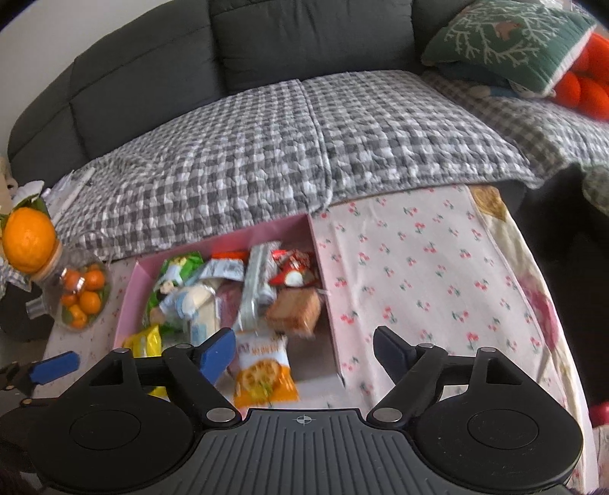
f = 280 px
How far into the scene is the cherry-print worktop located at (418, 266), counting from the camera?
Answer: That's 30.2 centimetres.
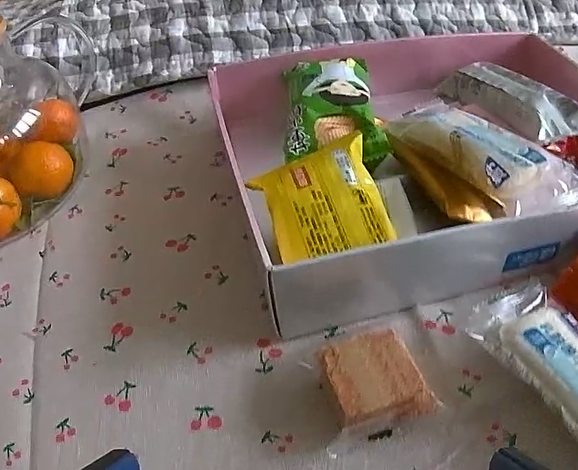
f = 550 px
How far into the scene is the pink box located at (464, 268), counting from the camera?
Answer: That's 23.6 centimetres.
